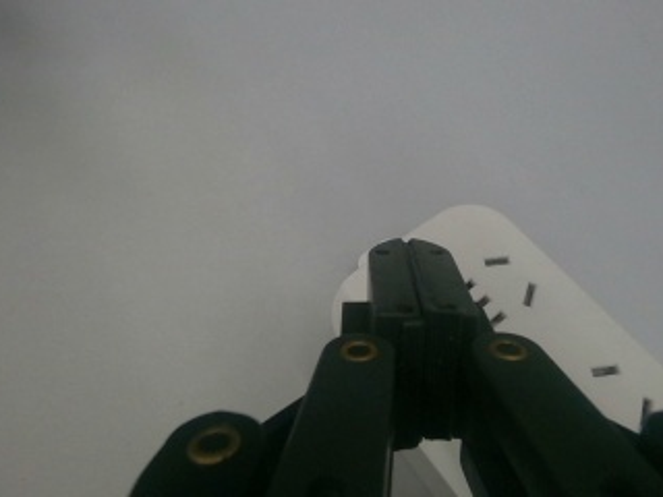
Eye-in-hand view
Distance, the strip seen at [562, 319] to the spot at pixel [608, 342] (inches)?
0.5
Tell me how far into the scene the spot at pixel [469, 469] sits, measured from the camera. Report lengths in inches.
2.8
How far is the strip seen at [562, 319] from me, looking through this camera (inches)?
5.0
